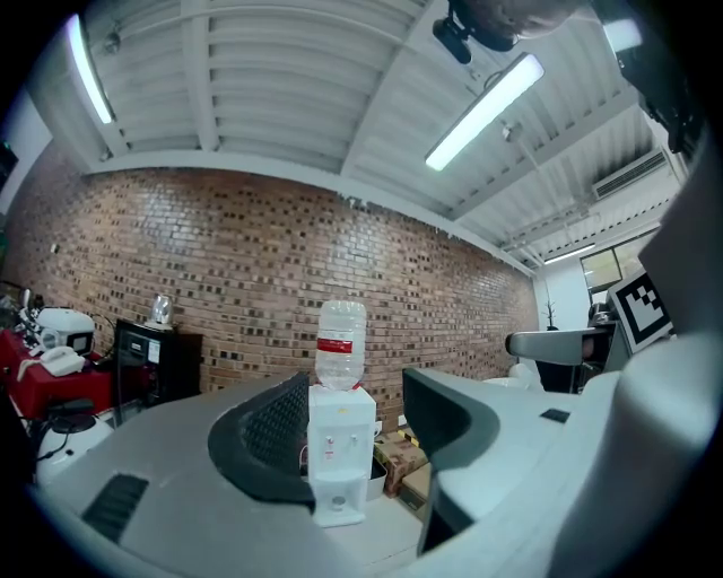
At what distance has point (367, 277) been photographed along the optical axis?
1.443m

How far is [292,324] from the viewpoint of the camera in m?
1.126

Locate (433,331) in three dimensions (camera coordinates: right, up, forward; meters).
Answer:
(0.722, -0.433, 1.596)

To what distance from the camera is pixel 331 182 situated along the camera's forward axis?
152.9cm

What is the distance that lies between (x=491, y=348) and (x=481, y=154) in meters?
2.432

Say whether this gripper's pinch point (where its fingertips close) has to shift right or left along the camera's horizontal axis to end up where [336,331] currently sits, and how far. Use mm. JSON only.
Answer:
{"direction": "left", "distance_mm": 122}

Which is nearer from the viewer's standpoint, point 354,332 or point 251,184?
point 354,332

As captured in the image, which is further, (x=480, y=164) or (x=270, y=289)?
(x=480, y=164)

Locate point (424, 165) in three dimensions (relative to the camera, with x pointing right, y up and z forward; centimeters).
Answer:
(70.3, 136.5, 158.6)

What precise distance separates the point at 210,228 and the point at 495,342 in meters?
3.481

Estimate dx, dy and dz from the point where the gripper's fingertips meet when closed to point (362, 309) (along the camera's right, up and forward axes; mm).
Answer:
(-1, -57, 740)

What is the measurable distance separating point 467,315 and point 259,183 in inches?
102.36

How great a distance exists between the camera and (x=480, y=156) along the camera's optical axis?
132.5 cm

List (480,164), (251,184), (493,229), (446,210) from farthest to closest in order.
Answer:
(493,229) > (446,210) > (480,164) > (251,184)

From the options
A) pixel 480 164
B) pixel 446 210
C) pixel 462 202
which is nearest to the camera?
pixel 480 164

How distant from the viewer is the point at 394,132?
49.47 inches

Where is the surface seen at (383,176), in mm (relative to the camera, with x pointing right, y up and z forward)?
(269, 1322, 1797)

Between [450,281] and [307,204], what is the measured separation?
172.0cm

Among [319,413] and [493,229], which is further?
[493,229]

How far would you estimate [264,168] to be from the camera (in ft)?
4.199

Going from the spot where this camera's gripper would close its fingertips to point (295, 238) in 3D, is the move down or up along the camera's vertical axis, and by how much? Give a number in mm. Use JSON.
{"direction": "up", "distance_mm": 444}

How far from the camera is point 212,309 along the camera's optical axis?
92.9 cm

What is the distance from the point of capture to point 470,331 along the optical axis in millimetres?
1835

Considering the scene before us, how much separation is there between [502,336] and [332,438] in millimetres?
2778

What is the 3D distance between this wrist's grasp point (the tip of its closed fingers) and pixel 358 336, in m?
0.712

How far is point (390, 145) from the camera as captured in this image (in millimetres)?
1393

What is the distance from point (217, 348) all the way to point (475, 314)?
2.621 meters
